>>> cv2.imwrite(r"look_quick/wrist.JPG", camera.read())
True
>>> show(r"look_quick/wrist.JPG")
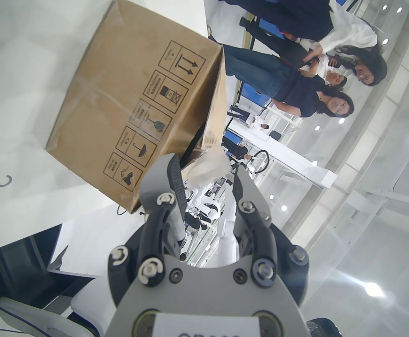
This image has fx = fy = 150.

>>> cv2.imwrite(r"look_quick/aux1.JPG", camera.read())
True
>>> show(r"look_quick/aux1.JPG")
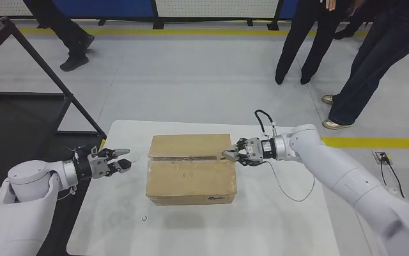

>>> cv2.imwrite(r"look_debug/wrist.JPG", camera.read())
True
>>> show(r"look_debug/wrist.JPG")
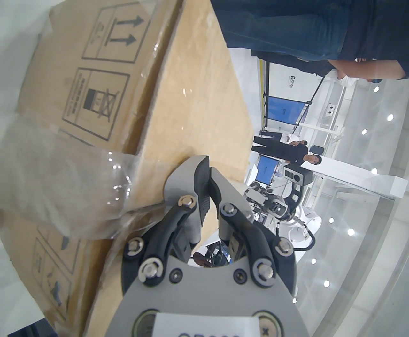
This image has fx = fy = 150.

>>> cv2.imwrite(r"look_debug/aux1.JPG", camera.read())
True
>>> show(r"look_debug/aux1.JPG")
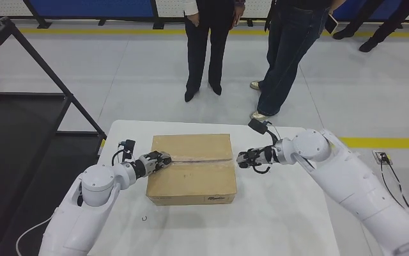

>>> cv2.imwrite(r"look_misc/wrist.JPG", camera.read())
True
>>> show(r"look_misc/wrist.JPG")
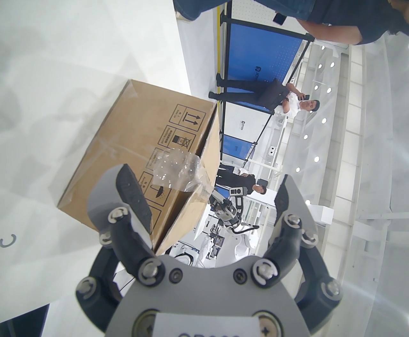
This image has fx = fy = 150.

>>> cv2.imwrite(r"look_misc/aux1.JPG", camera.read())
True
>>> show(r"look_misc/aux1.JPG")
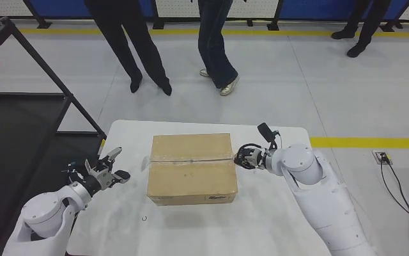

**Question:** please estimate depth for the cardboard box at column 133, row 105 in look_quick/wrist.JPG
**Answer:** Approximately 0.186 m.

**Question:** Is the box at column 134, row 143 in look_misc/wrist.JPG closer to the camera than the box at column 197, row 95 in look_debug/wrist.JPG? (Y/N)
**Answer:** N.

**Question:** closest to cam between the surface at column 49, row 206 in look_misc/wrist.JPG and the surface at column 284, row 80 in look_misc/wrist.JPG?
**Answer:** The surface at column 49, row 206 in look_misc/wrist.JPG.

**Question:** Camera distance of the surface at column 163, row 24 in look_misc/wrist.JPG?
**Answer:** Approximately 0.280 m.

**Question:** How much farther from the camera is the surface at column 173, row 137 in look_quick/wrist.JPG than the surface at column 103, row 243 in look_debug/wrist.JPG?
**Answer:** 0.116 m.

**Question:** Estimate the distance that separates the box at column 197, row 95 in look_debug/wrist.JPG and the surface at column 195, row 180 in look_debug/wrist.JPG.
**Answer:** Approximately 0.054 m.

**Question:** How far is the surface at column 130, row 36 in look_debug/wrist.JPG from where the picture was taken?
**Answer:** Approximately 0.071 m.

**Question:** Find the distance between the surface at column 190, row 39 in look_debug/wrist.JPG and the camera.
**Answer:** Approximately 0.076 m.

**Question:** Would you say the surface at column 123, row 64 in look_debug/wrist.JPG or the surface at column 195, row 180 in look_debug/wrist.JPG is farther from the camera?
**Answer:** The surface at column 195, row 180 in look_debug/wrist.JPG.

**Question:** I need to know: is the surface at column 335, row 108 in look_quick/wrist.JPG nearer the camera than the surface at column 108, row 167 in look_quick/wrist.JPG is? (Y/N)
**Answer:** N.

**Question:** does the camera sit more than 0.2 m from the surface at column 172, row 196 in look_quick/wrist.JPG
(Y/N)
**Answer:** N.

